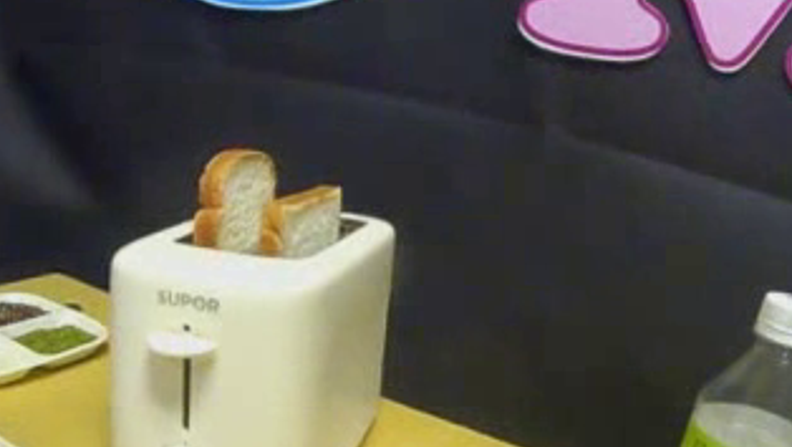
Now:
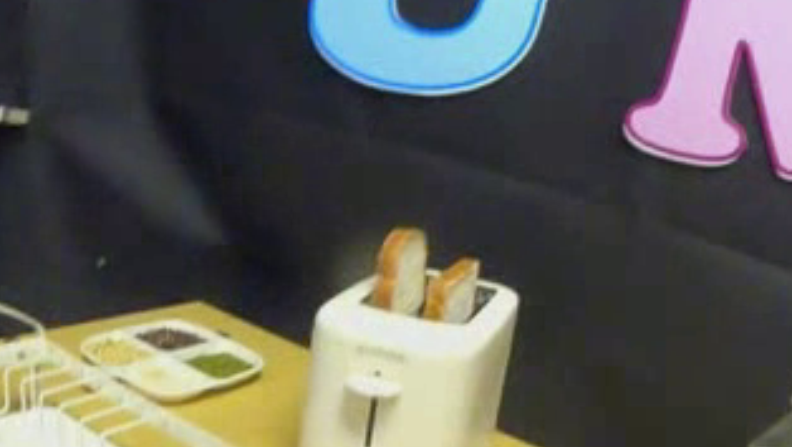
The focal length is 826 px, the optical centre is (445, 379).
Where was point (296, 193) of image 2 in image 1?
[154, 140]
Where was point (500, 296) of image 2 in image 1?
[368, 229]
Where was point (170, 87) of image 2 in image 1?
[18, 38]
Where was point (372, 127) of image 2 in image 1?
[231, 55]
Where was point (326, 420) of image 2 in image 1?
[132, 394]
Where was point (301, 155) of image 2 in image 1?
[157, 96]
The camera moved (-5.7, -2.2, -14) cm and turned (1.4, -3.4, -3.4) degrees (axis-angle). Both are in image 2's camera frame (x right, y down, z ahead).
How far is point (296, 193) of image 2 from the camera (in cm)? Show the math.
Match in image 1: (154, 140)
Lens distortion: too large to triangulate
Depth by eye ≈ 88.0 cm
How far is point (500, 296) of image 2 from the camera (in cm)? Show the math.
Match in image 1: (368, 229)
Lens distortion: too large to triangulate
Depth by eye ≈ 66.5 cm
